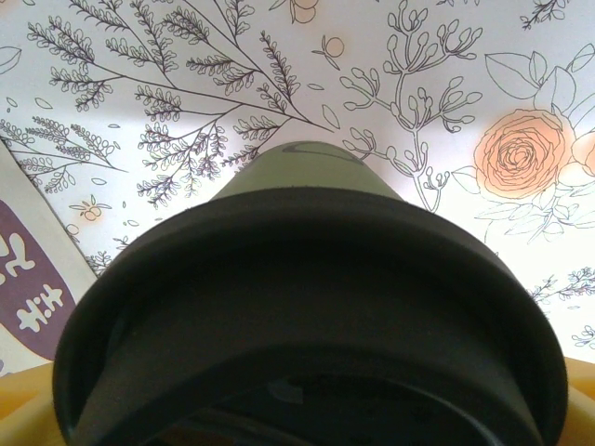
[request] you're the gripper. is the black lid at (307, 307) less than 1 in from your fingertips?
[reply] No
